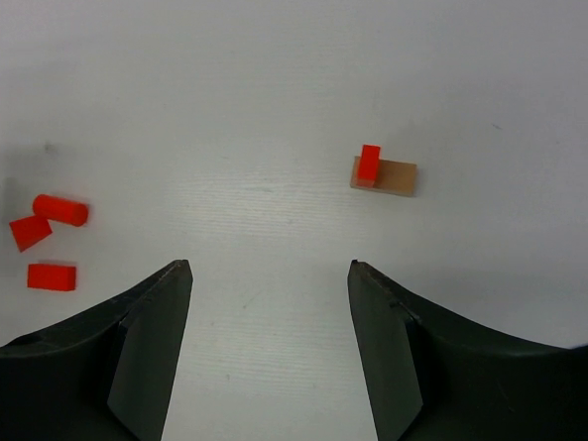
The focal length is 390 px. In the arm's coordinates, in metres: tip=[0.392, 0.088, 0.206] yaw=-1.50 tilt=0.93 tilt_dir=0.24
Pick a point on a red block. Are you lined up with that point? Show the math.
Red block: at (29, 230)
Going straight down, the gripper lands at: (322, 249)
Gap right in the image ≈ -0.303 m
Gap up in the image ≈ 0.020 m
Image right, in the arm's axes = (cos(yaw), sin(yaw)) = (cos(-1.50), sin(-1.50)) = (0.071, -0.997)
Image up, in the arm's axes = (-sin(yaw), cos(yaw)) = (0.997, 0.071)
Move = gap right * image right + gap up * image up = -0.303 * (0.071, -0.997) + 0.020 * (0.997, 0.071) = (-0.002, 0.304) m
Target = tip + move = (0.392, 0.088) + (-0.002, 0.304) = (0.390, 0.392) m
Length of the move = sqrt((-0.002)^2 + 0.304^2) = 0.304 m
Lined up (within 0.02 m)? 0.304 >= 0.02, so no
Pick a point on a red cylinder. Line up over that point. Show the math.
Red cylinder: at (54, 208)
Going straight down, the gripper lands at: (322, 249)
Gap right in the image ≈ -0.263 m
Gap up in the image ≈ 0.041 m
Image right, in the arm's axes = (cos(yaw), sin(yaw)) = (cos(-1.50), sin(-1.50)) = (0.071, -0.997)
Image up, in the arm's axes = (-sin(yaw), cos(yaw)) = (0.997, 0.071)
Move = gap right * image right + gap up * image up = -0.263 * (0.071, -0.997) + 0.041 * (0.997, 0.071) = (0.022, 0.265) m
Target = tip + move = (0.392, 0.088) + (0.022, 0.265) = (0.414, 0.353) m
Length of the move = sqrt(0.022^2 + 0.265^2) = 0.266 m
Lined up already (within 0.02 m)? 0.266 >= 0.02, so no
